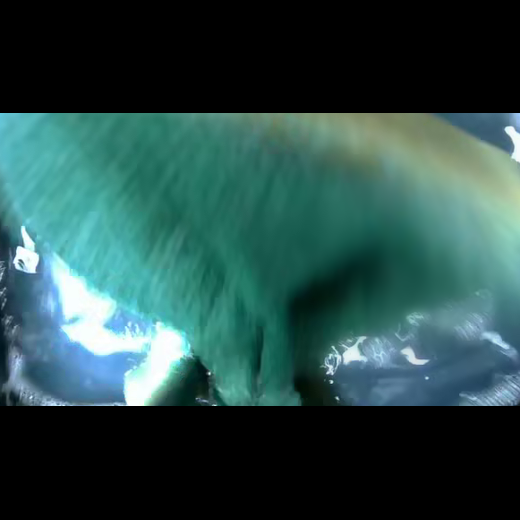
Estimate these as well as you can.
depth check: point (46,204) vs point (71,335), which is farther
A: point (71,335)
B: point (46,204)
A: point (71,335)
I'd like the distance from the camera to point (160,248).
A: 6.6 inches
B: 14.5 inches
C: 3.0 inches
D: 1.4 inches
C: 3.0 inches
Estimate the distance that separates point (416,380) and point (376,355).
0.8 inches
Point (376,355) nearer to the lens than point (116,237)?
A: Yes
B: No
B: No
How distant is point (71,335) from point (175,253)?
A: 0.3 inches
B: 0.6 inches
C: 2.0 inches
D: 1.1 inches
C: 2.0 inches
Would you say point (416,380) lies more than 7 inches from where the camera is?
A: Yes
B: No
B: No
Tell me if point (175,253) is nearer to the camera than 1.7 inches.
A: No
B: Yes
A: No
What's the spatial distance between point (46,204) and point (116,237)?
0.7 inches
